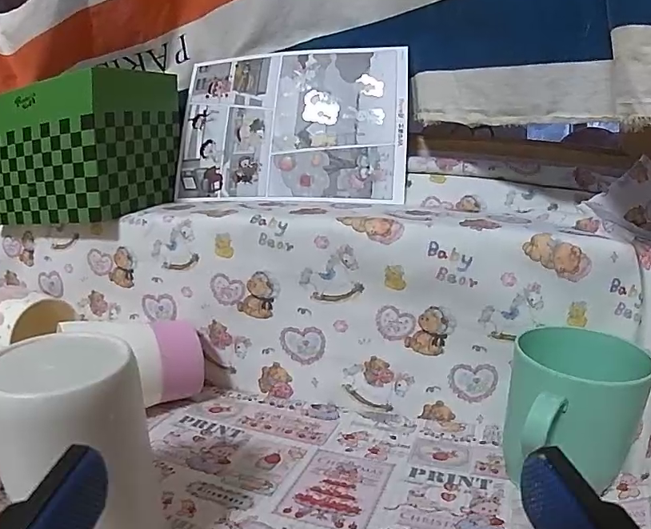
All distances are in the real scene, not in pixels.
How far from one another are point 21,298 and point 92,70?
8.08 inches

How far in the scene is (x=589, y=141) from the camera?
409 millimetres

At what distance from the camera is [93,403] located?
6.48 inches

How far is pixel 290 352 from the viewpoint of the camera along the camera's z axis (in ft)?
1.246

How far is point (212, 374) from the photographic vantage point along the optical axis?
40.5cm

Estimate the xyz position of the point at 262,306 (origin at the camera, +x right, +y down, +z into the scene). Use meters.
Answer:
(-0.048, 0.032, 0.377)

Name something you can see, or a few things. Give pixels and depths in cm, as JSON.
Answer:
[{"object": "mint mug", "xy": [578, 407], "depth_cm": 22.3}]

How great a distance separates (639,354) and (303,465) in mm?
229

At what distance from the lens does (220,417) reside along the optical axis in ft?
1.165

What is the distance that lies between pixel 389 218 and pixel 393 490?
18.5cm

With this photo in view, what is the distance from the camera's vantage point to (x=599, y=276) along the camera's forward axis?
0.296 metres

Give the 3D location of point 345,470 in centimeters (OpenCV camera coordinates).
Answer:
(1.3, 13.0, 29.2)

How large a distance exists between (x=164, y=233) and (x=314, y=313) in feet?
0.459

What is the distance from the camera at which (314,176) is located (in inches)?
17.53

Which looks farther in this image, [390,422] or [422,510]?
[390,422]

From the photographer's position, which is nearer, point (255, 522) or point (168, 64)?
point (255, 522)

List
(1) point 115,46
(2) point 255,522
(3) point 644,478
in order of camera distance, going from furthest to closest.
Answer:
(1) point 115,46, (3) point 644,478, (2) point 255,522

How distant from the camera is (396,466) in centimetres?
29.7
